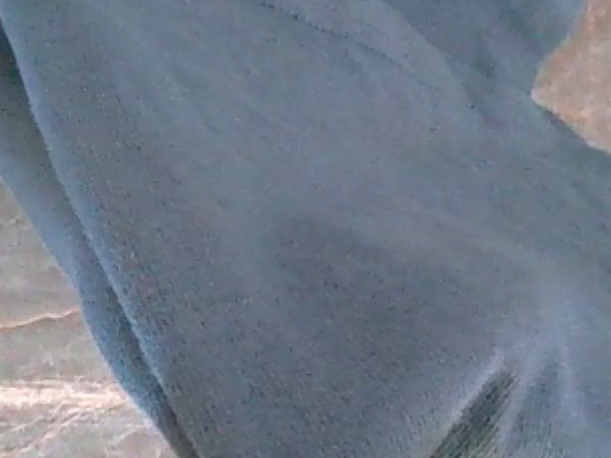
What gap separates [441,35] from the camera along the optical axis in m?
0.291

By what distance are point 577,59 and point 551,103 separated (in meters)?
0.024

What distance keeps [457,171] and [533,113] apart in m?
0.072

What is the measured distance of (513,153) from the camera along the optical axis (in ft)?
0.878

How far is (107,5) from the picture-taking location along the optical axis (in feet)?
0.632

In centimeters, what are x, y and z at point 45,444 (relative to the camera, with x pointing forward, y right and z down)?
(24.4, -8.0, 6.7)

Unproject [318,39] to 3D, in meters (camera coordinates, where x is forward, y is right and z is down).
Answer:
(0.244, 0.004, -0.058)

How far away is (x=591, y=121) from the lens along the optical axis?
0.362m

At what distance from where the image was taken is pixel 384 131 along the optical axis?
0.241 metres

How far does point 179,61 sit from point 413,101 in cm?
9.0

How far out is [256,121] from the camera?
0.668 feet

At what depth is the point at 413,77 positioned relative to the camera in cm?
26.5

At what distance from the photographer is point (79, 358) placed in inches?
9.63

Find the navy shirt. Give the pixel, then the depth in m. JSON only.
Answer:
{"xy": [358, 167], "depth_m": 0.223}
